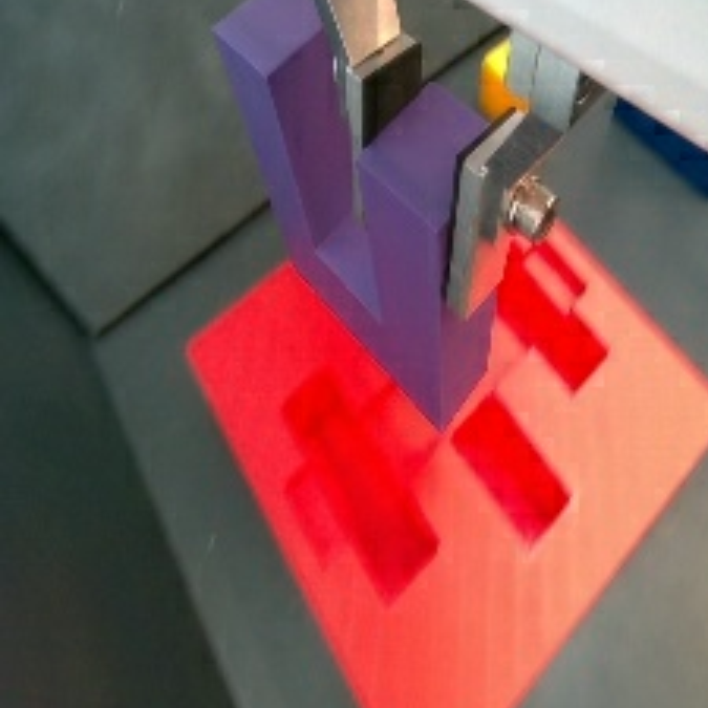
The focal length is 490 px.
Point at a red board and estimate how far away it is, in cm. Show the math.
Location: (442, 574)
Edges: (296, 578), (614, 288)
Apparent size = sqrt((614 - 296)**2 + (578 - 288)**2) = 430 px
Actual size ~ 22.9 cm
Depth = focal length * actual size / apparent size = 490 * 22.9 / 430 = 26.1 cm
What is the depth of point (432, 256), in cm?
13.1
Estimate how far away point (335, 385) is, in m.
0.293
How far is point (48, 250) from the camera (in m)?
0.348
